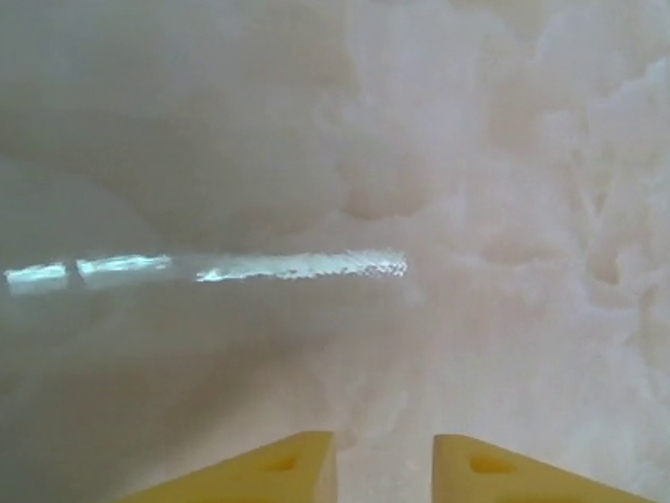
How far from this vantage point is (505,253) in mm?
135

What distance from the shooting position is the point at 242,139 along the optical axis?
102mm

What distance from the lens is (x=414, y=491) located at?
0.415 feet

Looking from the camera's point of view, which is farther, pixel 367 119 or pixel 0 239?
pixel 367 119

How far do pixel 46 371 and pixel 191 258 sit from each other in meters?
0.03

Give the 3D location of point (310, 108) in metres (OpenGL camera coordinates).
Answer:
(-0.004, 0.025, -0.107)

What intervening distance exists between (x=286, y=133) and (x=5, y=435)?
0.201ft

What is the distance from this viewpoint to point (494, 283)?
0.13 metres

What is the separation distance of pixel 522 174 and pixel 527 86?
20 millimetres

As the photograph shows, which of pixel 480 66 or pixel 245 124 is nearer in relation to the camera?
pixel 245 124

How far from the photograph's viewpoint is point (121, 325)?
0.09m

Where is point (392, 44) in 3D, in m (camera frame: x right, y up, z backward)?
(0.011, 0.039, -0.115)

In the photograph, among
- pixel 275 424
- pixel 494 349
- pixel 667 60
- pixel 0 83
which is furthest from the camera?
pixel 667 60

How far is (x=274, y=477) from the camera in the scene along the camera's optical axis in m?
0.08

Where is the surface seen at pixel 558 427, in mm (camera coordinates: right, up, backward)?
(55, -43, -149)

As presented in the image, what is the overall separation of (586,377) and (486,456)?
0.281ft

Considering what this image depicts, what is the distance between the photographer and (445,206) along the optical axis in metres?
0.12

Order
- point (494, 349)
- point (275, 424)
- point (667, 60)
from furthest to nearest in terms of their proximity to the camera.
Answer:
point (667, 60) → point (494, 349) → point (275, 424)

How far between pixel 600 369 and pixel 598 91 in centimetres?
7.1

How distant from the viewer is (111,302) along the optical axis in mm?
94

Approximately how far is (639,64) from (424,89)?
75 mm

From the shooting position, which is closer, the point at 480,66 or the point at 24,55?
the point at 24,55

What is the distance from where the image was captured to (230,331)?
0.339ft
